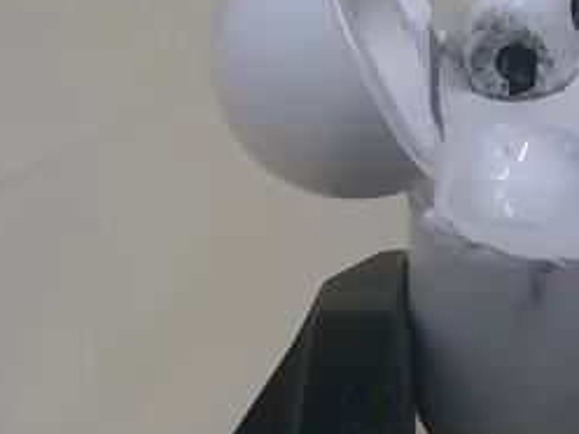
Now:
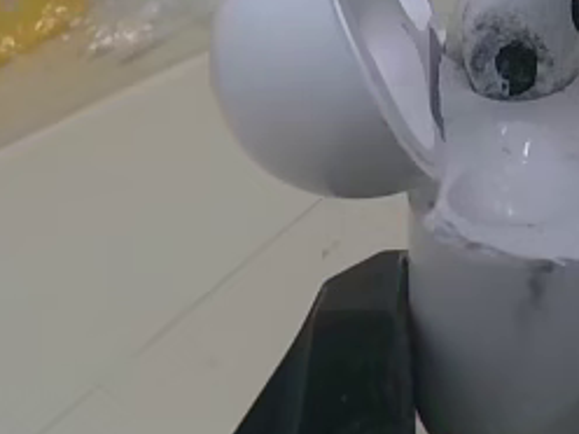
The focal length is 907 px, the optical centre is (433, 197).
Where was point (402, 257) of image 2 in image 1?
on the gripper
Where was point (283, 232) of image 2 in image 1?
hidden
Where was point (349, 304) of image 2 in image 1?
on the gripper
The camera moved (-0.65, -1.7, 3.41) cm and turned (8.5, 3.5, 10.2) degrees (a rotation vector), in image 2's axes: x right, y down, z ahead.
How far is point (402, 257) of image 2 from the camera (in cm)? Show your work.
Same point in image 1: it moves with the camera, so can't triangulate
Estimated depth ≈ 8.6 cm
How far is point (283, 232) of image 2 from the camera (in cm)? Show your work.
Same point in image 1: hidden, so can't triangulate
Estimated depth ≈ 31.0 cm
